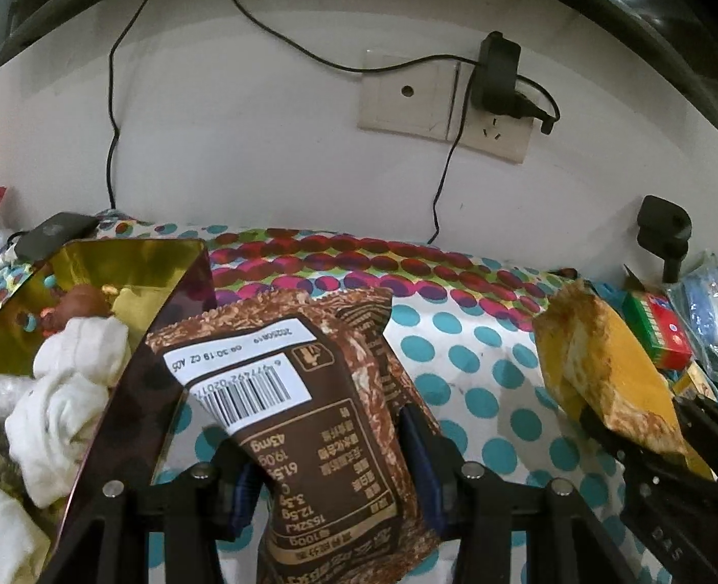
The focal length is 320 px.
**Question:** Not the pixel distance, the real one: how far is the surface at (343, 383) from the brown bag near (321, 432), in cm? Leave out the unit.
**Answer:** 1.7

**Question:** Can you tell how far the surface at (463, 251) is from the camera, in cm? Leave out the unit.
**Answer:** 34.6

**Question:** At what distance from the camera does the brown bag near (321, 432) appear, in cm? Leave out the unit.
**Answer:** 7.5

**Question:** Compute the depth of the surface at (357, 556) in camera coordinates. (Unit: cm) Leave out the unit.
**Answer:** 6.7

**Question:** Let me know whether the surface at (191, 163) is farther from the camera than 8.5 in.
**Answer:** Yes

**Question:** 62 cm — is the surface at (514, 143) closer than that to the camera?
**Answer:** Yes

